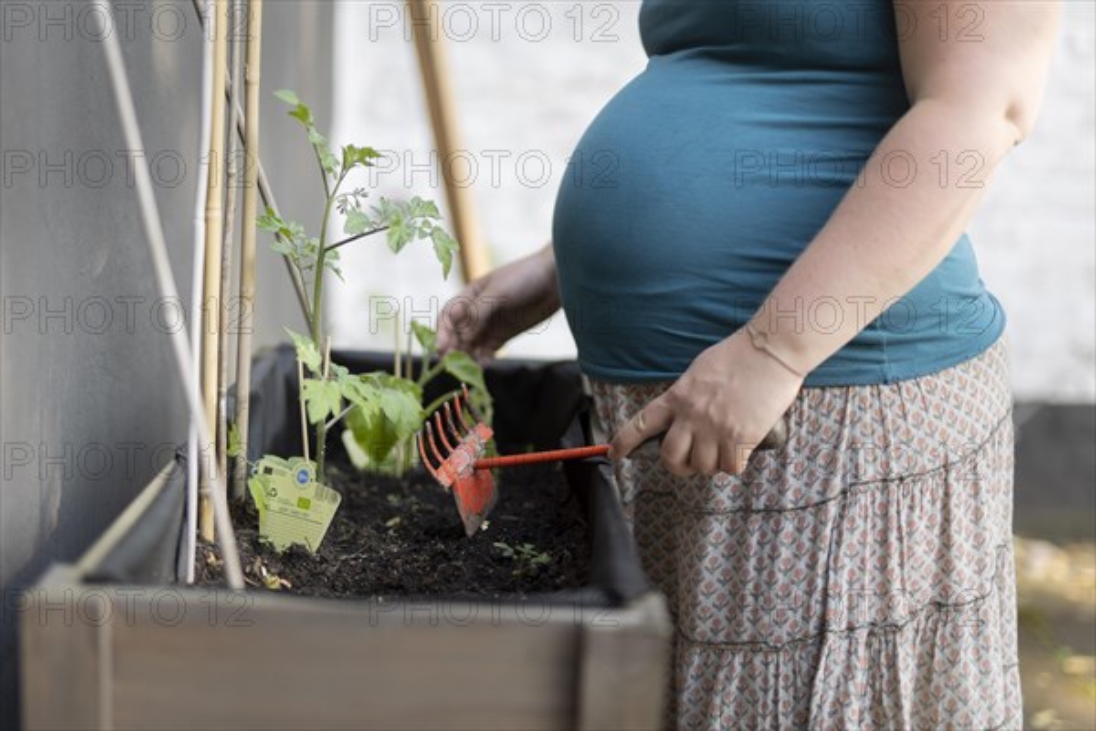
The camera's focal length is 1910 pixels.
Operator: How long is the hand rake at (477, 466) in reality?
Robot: Roughly 0.39 m
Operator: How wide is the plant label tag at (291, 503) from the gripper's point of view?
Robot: Roughly 0.07 m
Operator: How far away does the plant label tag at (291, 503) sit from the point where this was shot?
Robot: Roughly 1.94 m
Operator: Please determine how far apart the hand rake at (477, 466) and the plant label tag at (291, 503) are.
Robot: Roughly 0.22 m
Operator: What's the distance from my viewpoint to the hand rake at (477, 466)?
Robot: Roughly 2.05 m
